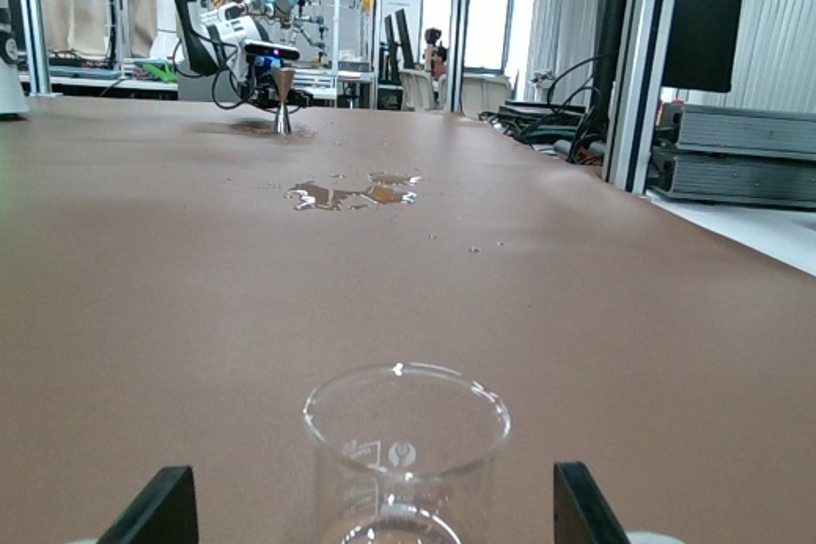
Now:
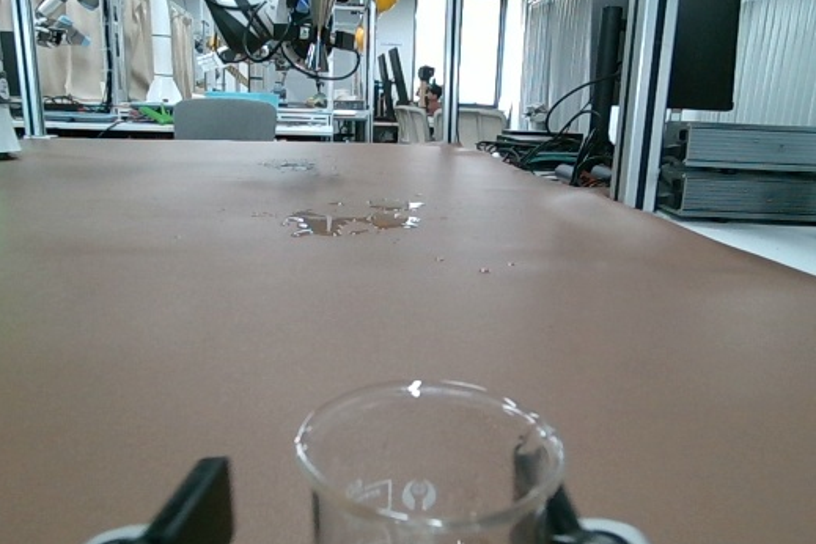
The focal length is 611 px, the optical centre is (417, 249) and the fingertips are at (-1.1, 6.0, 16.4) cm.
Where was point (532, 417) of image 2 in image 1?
[493, 397]
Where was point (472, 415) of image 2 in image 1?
[446, 394]
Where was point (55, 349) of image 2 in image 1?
[76, 316]
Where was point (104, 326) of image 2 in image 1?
[120, 295]
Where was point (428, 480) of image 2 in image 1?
[410, 443]
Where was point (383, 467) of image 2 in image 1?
[373, 432]
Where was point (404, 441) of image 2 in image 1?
[391, 412]
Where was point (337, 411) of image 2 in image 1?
[336, 386]
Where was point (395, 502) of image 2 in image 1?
[382, 459]
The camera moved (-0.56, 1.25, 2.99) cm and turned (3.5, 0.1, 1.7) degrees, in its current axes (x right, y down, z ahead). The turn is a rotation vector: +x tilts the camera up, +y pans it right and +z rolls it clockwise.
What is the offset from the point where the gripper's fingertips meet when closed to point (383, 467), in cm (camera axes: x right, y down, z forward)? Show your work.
In image 1: (373, 432)
Lens distortion: small
With the camera's turn undone = (373, 432) rotated by (-3.5, -0.1, -1.7) degrees = (377, 475)
Disparity in y = 475 - 467 = 8 px, too small to triangulate
Depth ≈ 16.8 cm
Right of the camera = (x - centre x) × depth / focal length = (383 - 417) × 16.8 / 611 = -0.9 cm
Down from the camera = (y - centre y) × depth / focal length = (467 - 249) × 16.8 / 611 = 6.0 cm
From the fingertips = (right, down, depth) - fingertips = (-0.9, 6.0, 16.8) - (-1.1, 6.0, 16.4) = (0.2, 0.0, 0.4) cm
Would the fingertips close on that exact spot? yes
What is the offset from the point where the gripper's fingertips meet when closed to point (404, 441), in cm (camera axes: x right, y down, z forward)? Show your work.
In image 1: (391, 412)
Lens distortion: small, but the point shifts too little to triangulate reliably
Depth ≈ 16.8 cm
Right of the camera = (x - centre x) × depth / focal length = (404 - 417) × 16.8 / 611 = -0.4 cm
Down from the camera = (y - centre y) × depth / focal length = (441 - 249) × 16.8 / 611 = 5.3 cm
From the fingertips = (right, down, depth) - fingertips = (-0.4, 5.3, 16.8) - (-1.1, 6.0, 16.4) = (0.7, -0.7, 0.4) cm
Would the fingertips close on that exact spot? yes
